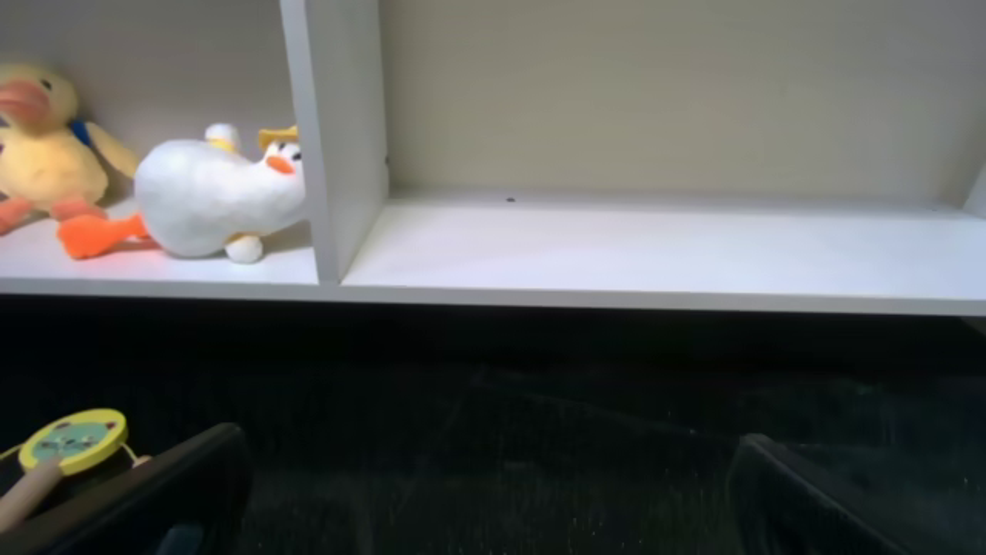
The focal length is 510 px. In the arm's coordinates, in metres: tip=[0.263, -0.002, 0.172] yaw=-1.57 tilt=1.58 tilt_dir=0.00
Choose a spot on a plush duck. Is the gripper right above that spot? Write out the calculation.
Plush duck: at (217, 199)
Going straight down, the gripper lands: below the picture
Offset right in the picture ≈ -0.175 m
Offset up in the picture ≈ 0.224 m
Picture right, in the arm's axes = (cos(yaw), sin(yaw)) = (cos(-1.57), sin(-1.57)) = (0.001, -1.000)
Picture up, in the arm's axes = (-sin(yaw), cos(yaw)) = (1.000, 0.001)
Move = offset right × picture right + offset up × picture up = -0.175 × (0.001, -1.000) + 0.224 × (1.000, 0.001) = (0.224, 0.175) m
New position = tip + move = (0.263, -0.002) + (0.224, 0.175) = (0.487, 0.173) m
Distance to move = √(0.224² + 0.175²) = 0.284 m
Lined up (within 0.02 m)? 0.284 ≥ 0.02, so no
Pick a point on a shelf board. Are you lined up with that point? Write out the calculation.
Shelf board: at (758, 255)
Going straight down, the gripper lands: below the picture
Offset right in the picture ≈ 0.185 m
Offset up in the picture ≈ 0.254 m
Picture right, in the arm's axes = (cos(yaw), sin(yaw)) = (cos(-1.57), sin(-1.57)) = (0.001, -1.000)
Picture up, in the arm's axes = (-sin(yaw), cos(yaw)) = (1.000, 0.001)
Move = offset right × picture right + offset up × picture up = 0.185 × (0.001, -1.000) + 0.254 × (1.000, 0.001) = (0.254, -0.185) m
New position = tip + move = (0.263, -0.002) + (0.254, -0.185) = (0.517, -0.187) m
Distance to move = √(0.254² + (-0.185)²) = 0.314 m
Lined up (within 0.02 m)? 0.314 ≥ 0.02, so no
